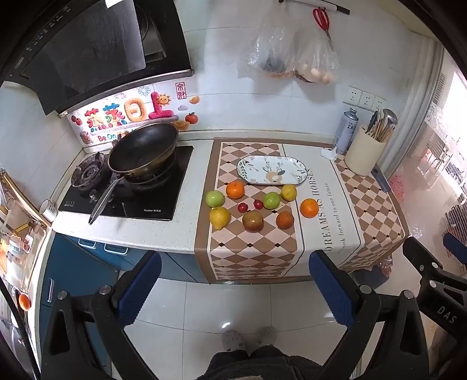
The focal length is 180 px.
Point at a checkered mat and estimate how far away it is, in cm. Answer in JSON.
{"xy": [254, 257], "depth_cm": 52.1}
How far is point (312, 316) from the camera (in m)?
0.966
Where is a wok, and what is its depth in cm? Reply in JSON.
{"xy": [142, 150], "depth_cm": 69.3}
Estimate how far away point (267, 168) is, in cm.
70.1
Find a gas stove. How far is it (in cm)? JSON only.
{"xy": [151, 205], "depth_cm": 60.1}
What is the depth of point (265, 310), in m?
1.018
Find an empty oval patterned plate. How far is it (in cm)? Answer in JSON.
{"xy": [248, 171], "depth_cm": 68.9}
